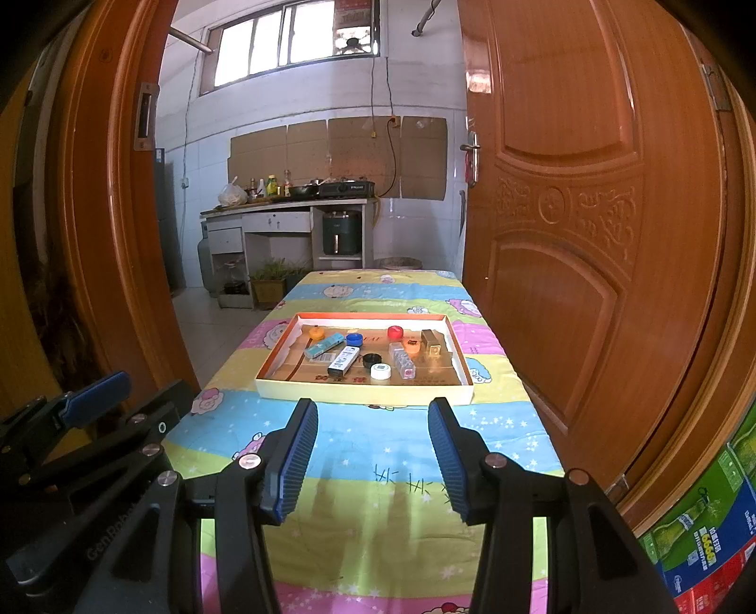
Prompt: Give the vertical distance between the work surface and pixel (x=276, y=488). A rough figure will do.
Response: Its height is 8 inches.

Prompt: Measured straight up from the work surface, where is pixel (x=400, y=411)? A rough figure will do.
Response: Its height is 0 inches.

